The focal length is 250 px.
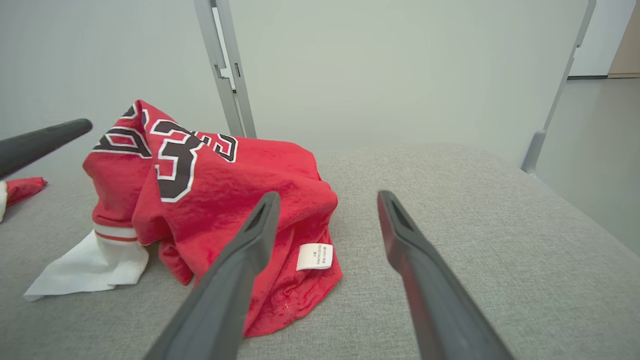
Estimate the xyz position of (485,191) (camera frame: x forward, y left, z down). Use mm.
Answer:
(324, -220, 16)

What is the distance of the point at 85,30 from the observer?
0.598 meters

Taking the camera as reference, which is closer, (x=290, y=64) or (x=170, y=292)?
(x=170, y=292)

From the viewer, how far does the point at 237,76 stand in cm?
67.4

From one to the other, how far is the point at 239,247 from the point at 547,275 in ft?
0.898

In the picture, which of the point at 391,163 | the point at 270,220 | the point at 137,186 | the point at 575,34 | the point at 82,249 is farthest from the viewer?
the point at 575,34

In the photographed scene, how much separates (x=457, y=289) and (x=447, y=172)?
34.5 cm

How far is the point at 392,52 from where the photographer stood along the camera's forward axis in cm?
66.2

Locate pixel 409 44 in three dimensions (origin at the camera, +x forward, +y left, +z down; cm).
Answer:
(65.4, -24.1, -36.0)

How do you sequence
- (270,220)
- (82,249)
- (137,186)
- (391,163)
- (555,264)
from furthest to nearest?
(391,163) → (82,249) → (555,264) → (137,186) → (270,220)

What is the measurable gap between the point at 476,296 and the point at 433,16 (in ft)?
2.249

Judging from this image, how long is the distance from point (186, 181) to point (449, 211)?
0.911ft

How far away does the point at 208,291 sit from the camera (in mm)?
65

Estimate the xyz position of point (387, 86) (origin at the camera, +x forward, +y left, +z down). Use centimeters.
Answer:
(70.7, -19.4, -26.7)

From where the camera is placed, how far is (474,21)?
2.072 ft

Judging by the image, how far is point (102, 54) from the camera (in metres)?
0.630

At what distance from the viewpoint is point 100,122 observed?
721mm

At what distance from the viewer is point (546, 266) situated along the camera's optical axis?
0.222 m

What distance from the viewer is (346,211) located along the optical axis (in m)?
0.297

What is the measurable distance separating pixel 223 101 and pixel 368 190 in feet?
1.841

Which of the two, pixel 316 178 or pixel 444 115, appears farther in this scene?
pixel 444 115

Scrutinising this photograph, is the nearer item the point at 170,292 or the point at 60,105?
the point at 170,292

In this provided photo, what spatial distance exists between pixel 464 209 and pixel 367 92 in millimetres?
511
